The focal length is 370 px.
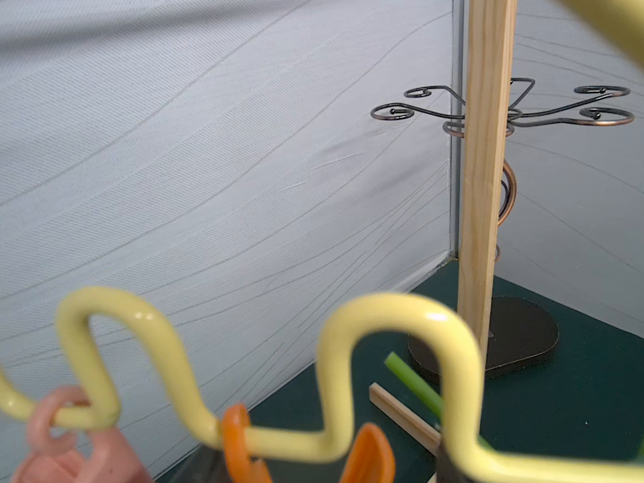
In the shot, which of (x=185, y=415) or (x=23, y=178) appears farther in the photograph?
(x=23, y=178)

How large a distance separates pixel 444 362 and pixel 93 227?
1.229 ft

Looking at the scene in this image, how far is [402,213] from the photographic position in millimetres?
622

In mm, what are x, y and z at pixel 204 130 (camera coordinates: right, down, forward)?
(-122, -109, 388)

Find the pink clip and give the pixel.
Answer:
(82, 480)

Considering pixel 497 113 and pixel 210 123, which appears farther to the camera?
pixel 210 123

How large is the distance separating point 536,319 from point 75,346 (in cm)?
58.3

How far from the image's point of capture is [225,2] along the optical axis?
1.185 ft

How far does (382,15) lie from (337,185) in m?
0.217

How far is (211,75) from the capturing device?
14.75 inches

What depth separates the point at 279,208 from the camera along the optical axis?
47.4cm

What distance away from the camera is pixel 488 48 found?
0.212m

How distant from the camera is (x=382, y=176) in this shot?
56.8 cm

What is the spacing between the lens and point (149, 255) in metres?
0.396

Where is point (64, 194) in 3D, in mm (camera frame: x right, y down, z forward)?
(-227, -39, 335)

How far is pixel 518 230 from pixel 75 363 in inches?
26.88

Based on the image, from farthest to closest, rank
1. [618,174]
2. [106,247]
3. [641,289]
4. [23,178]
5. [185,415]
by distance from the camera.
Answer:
[641,289] → [618,174] → [106,247] → [23,178] → [185,415]

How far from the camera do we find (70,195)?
33.8 centimetres
